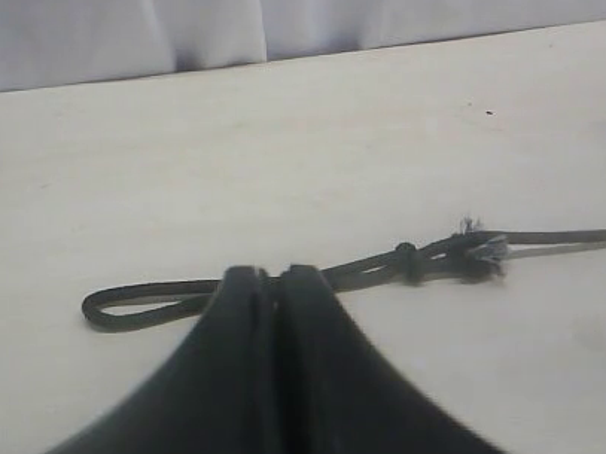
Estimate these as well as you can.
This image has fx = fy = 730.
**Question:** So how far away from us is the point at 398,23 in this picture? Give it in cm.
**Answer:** approximately 68 centimetres

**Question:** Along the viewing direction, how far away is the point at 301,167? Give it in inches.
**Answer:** approximately 21 inches

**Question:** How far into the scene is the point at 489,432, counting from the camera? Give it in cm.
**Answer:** approximately 34 centimetres

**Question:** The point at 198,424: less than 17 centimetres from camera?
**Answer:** yes

